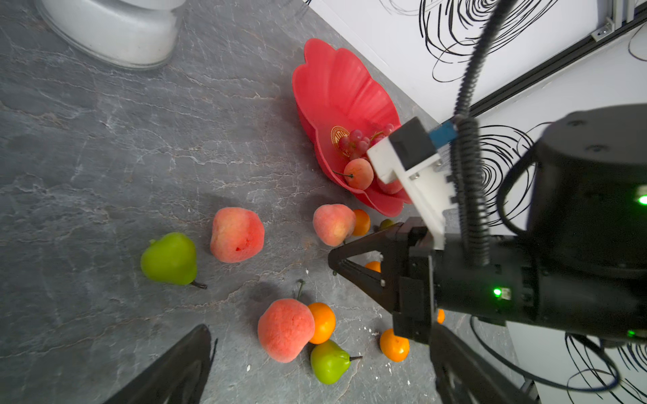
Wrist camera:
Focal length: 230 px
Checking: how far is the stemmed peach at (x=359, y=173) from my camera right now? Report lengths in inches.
Approximately 12in.
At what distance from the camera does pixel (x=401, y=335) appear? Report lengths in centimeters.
Close to 16cm.
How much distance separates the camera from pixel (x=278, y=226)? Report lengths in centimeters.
23cm.
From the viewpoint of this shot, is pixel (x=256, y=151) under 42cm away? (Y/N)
Y
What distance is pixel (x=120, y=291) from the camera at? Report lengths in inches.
Roughly 6in from the viewpoint.
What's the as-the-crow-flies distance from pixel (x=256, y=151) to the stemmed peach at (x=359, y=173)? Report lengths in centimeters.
roughly 14cm
